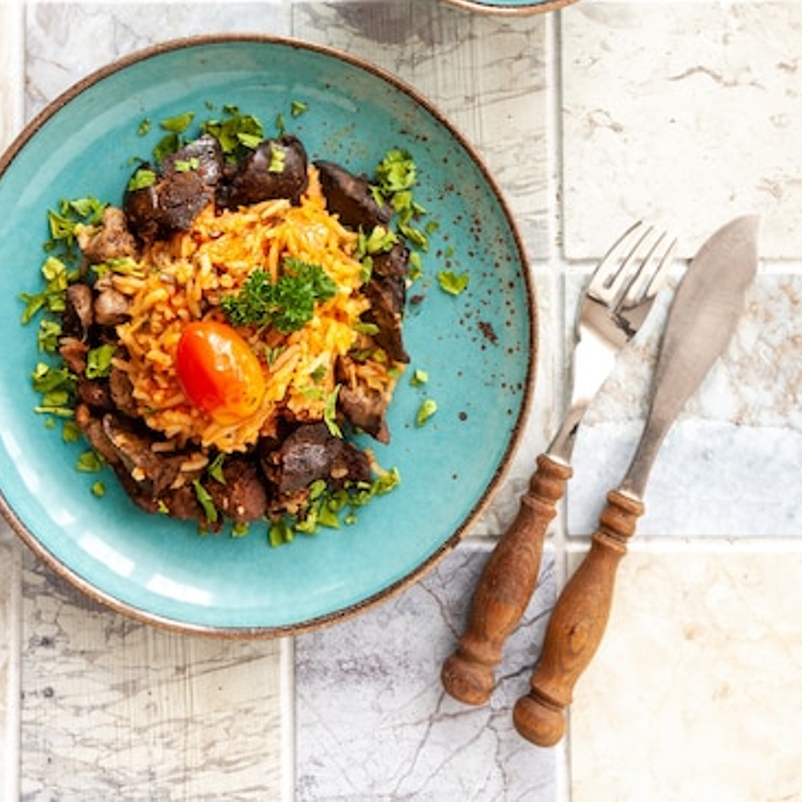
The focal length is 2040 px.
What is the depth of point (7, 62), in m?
0.79
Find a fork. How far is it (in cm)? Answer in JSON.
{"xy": [551, 476], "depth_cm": 76.3}
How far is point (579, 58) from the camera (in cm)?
78.9
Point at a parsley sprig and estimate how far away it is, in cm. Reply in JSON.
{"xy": [279, 296], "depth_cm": 71.4}
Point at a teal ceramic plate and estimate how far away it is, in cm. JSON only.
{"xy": [437, 345], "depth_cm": 76.3}
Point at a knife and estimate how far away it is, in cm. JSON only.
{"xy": [623, 505], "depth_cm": 76.7}
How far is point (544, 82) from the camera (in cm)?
78.9
